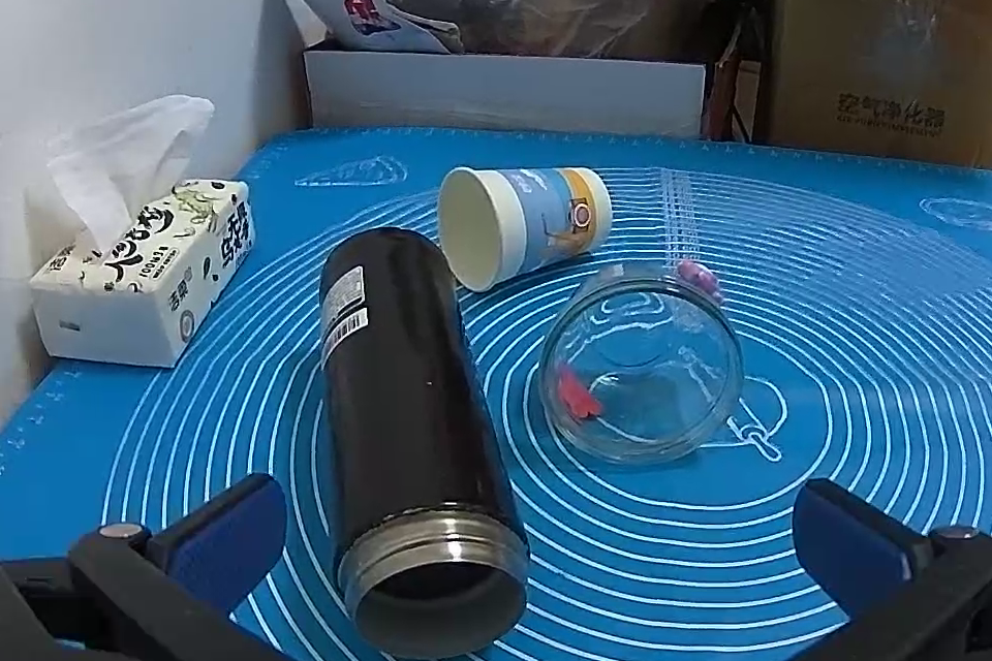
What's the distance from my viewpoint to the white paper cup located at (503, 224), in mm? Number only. 401
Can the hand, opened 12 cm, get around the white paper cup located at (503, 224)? Yep
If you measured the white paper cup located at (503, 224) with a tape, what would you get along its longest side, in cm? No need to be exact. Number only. 10
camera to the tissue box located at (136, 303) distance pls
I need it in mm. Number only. 348
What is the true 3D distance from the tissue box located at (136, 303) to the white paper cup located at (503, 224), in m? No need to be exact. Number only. 0.19
